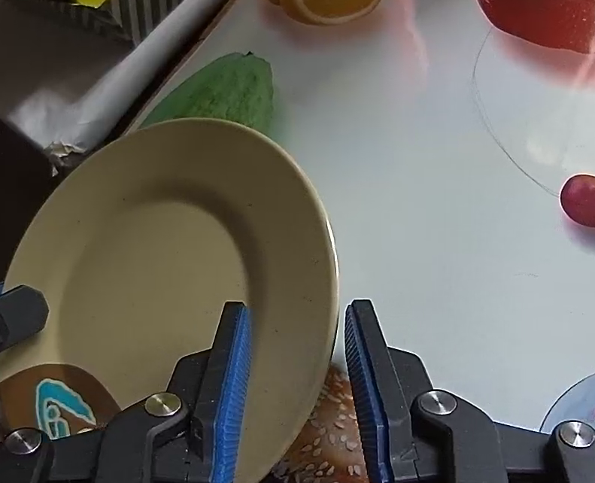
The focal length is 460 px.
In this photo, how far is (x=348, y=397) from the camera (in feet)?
0.42

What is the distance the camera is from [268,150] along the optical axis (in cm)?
14.3

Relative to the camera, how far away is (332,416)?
12.9cm

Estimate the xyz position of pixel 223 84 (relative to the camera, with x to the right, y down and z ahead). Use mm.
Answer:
(-33, -70, 197)

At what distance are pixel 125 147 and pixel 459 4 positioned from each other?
0.497ft

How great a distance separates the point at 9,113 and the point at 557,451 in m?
0.36

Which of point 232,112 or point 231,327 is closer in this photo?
point 231,327

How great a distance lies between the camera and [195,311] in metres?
0.15

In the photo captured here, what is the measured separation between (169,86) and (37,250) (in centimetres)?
10.2

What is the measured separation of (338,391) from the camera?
0.13 metres

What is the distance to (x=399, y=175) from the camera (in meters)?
0.15

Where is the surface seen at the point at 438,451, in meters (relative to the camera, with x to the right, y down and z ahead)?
(0.024, 0.037, 0.072)

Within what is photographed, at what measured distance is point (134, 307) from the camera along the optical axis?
15.7 centimetres

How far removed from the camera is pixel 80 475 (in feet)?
0.21

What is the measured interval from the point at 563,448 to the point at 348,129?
13.0 cm

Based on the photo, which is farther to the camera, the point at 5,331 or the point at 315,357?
the point at 5,331

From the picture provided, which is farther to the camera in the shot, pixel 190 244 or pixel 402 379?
pixel 190 244

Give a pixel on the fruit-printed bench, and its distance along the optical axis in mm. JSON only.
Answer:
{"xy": [519, 134], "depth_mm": 140}
